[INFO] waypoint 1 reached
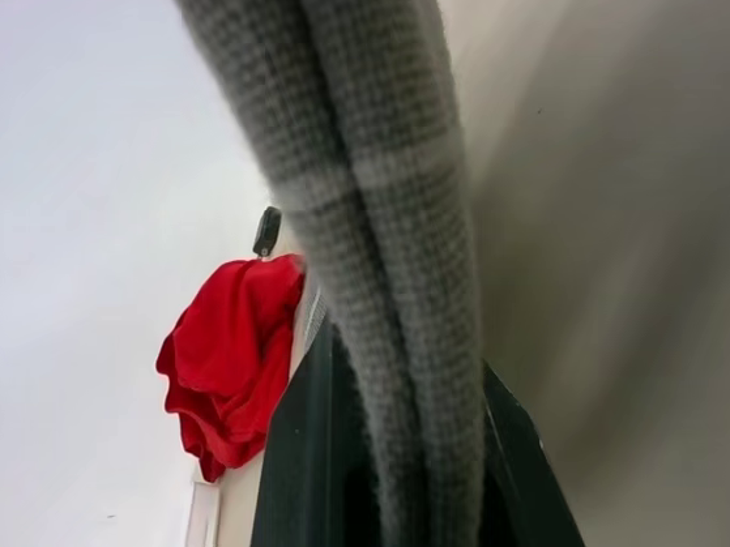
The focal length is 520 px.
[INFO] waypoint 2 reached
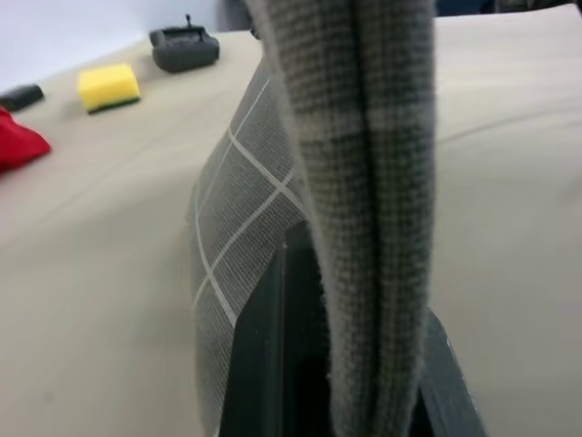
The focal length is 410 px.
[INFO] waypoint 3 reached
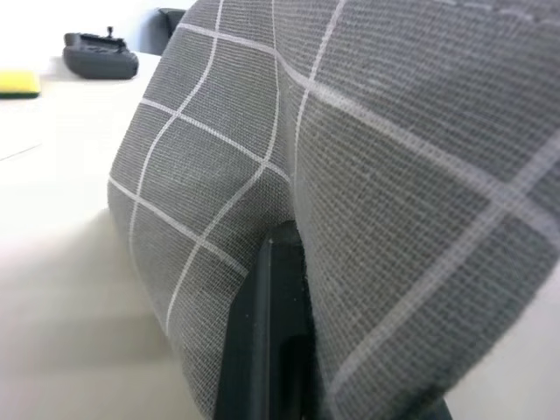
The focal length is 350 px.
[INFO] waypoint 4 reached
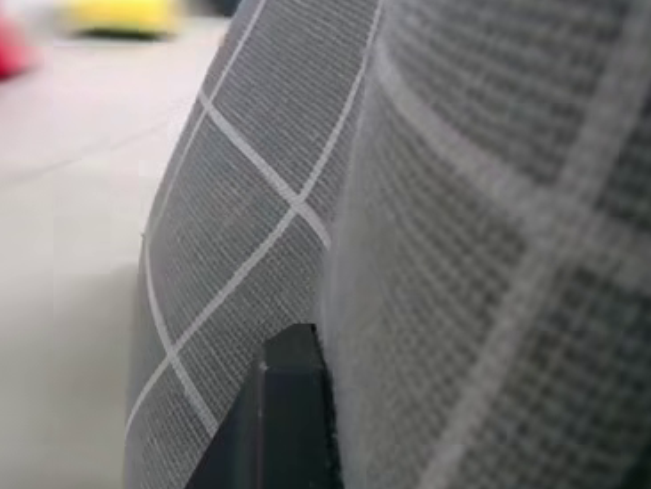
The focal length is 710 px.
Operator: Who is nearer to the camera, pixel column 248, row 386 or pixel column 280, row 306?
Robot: Going with pixel column 248, row 386.
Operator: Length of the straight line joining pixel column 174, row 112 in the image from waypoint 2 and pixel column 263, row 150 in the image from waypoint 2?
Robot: Roughly 33.9 cm.
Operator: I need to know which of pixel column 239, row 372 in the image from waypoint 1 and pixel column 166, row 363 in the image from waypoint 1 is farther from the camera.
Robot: The farther one is pixel column 166, row 363 in the image from waypoint 1.
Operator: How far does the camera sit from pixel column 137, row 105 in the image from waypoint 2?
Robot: The camera is 46.2 cm from pixel column 137, row 105 in the image from waypoint 2.
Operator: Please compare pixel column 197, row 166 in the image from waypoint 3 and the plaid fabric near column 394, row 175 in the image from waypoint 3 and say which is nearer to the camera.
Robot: That's the plaid fabric near column 394, row 175 in the image from waypoint 3.
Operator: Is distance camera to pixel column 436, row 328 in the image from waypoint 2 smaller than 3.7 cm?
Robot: Nope
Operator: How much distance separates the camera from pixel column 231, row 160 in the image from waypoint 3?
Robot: Around 9.9 cm.
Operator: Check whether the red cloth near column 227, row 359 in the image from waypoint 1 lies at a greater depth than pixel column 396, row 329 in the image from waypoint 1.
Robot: Yep
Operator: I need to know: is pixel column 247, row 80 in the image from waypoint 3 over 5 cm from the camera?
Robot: Yep
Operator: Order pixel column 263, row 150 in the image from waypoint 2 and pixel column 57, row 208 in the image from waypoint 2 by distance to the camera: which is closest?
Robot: Pixel column 263, row 150 in the image from waypoint 2 is the nearer one.
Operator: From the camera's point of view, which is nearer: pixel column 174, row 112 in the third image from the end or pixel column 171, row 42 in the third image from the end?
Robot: It looks like pixel column 174, row 112 in the third image from the end is nearer.
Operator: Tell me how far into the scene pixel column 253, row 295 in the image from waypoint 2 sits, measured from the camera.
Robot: Around 7.0 cm.
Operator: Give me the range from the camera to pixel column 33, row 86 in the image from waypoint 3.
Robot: Roughly 35.1 cm from the viewpoint.
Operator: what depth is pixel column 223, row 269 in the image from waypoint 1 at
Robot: Maybe 42.1 cm.
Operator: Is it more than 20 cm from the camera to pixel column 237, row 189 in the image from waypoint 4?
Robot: Nope
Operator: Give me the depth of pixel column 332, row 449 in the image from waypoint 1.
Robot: About 6.0 cm.
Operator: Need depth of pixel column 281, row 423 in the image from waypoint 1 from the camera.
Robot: Around 6.8 cm.
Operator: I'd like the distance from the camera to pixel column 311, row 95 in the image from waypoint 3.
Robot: The depth is 6.5 cm.
